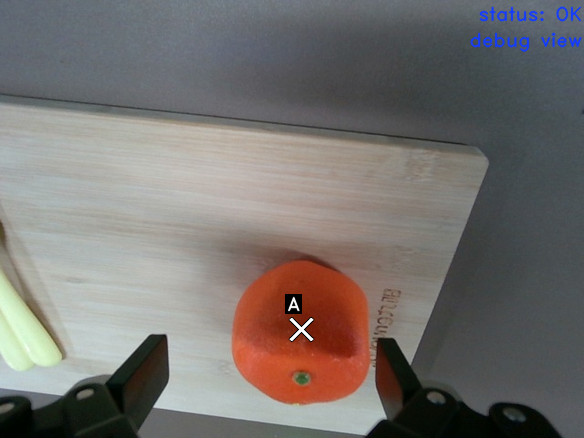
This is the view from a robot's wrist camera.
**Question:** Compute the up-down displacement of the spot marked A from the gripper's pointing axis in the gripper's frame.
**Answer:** Nudge it 15 mm up.

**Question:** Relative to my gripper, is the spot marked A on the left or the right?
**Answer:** From what I can see, right.

